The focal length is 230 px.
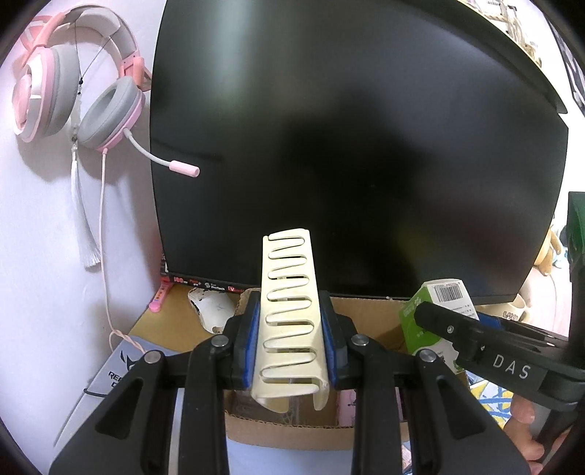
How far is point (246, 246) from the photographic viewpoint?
0.239m

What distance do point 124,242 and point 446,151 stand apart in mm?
461

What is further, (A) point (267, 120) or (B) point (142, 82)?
(B) point (142, 82)

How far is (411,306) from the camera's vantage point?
0.159m

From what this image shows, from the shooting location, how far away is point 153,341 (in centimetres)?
27.1

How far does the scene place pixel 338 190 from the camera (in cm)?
20.4

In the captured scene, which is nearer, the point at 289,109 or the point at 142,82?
the point at 289,109

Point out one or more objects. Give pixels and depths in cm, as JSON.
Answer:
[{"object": "pink pen", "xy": [161, 295], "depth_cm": 35.7}, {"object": "white mouse", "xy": [212, 307], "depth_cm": 32.4}, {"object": "big black monitor", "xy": [359, 146], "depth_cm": 18.2}, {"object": "medicine box", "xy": [416, 328], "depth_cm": 14.6}, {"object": "open cardboard box", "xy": [278, 430], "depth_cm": 11.8}]

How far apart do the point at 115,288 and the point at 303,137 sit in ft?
1.157

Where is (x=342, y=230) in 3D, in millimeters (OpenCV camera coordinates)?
(54, -9, 223)

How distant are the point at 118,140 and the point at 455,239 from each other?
1.337ft

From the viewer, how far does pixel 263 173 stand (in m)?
0.200

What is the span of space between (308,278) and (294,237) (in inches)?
1.28

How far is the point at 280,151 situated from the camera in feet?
0.623

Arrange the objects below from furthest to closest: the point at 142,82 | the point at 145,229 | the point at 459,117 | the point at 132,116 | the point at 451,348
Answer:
the point at 145,229 → the point at 142,82 → the point at 132,116 → the point at 459,117 → the point at 451,348

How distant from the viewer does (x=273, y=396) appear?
0.244ft

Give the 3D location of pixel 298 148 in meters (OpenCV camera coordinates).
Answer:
(0.009, -0.080, 0.187)

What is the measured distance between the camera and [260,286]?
264 mm
